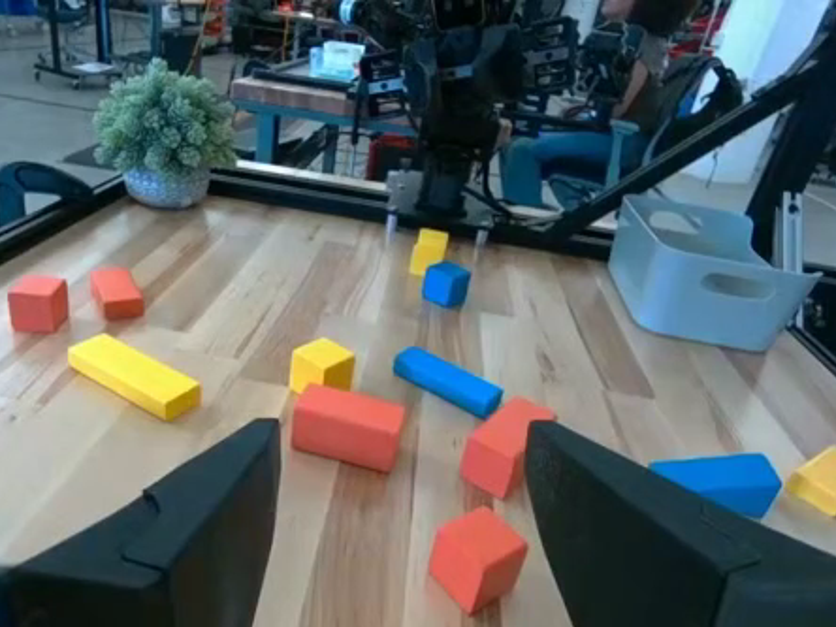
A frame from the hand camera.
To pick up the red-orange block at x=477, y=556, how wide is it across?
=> About 40 mm, judging by the image.
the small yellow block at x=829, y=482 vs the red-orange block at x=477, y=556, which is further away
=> the small yellow block
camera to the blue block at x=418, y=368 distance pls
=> About 433 mm.
